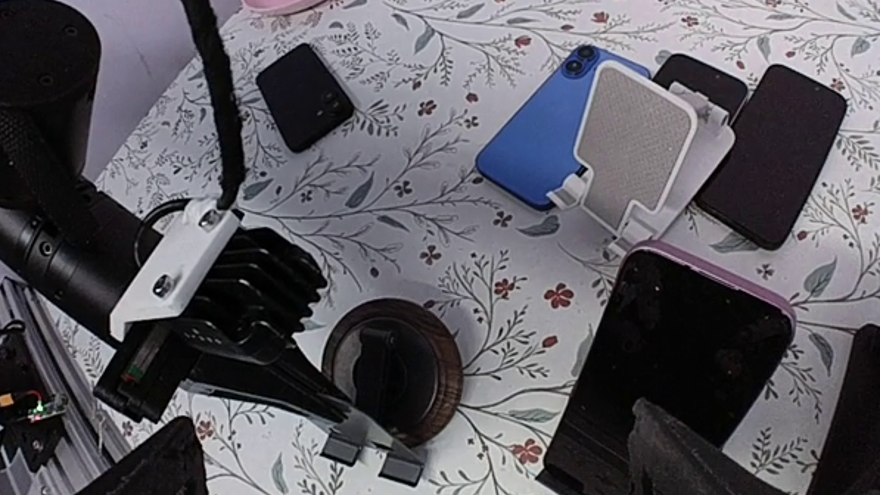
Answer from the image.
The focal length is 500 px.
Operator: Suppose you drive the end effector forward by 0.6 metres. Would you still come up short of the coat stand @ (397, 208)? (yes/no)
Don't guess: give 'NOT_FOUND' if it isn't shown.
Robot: NOT_FOUND
Operator: How far is the blue phone @ (549, 127) from my fingertips (m)? Don't guess: give 'NOT_FOUND' if it isn't shown.
Robot: 0.297 metres
Operator: Find the white stand. Give the pixel, then the depth in m. Don't guess: give 'NOT_FOUND' if it isn't shown.
Robot: (637, 149), 0.248 metres
